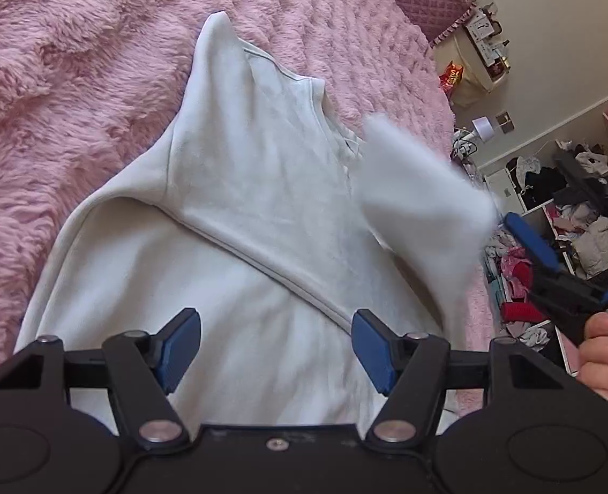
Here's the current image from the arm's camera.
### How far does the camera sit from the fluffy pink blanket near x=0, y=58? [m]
About 0.149 metres.

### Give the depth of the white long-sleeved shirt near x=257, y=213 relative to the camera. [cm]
Around 27.3 centimetres.

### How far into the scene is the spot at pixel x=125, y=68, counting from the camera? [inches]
The spot at pixel x=125, y=68 sits about 9.1 inches away.

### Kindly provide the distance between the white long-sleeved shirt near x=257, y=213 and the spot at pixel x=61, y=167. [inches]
roughly 5.4 inches

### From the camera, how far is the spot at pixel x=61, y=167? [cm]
Roughly 17.2 centimetres from the viewpoint.

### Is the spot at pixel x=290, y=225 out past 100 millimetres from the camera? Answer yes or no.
Yes

